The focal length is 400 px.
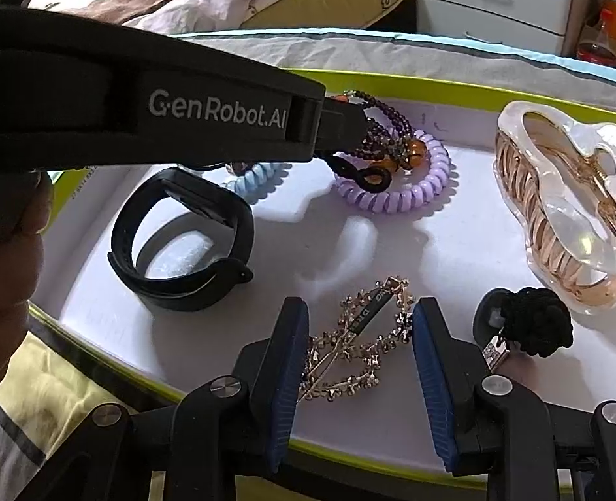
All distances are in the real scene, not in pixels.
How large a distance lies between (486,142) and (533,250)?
0.063 m

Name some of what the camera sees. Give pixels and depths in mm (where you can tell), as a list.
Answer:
- gold hair clip [360,340]: 132 mm
- purple coil tie [392,176]

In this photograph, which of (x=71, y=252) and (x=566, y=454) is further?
(x=71, y=252)

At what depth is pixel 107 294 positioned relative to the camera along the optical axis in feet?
0.537

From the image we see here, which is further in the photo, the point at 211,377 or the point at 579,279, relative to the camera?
the point at 211,377

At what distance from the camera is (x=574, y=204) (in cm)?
11.6

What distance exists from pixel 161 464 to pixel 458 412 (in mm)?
61

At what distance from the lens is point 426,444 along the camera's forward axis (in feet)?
0.363

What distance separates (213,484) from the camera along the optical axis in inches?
2.24

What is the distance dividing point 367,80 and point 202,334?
131 millimetres

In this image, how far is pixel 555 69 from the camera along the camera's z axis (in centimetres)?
20.4

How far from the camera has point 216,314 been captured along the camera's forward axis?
5.89 inches

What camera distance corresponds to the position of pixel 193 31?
1.742 feet

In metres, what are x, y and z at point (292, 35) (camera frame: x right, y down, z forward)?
(-0.015, -0.160, 0.272)

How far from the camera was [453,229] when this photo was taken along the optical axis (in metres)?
0.153

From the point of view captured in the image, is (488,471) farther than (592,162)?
No

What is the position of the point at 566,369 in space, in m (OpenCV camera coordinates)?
(0.086, 0.043, 0.113)
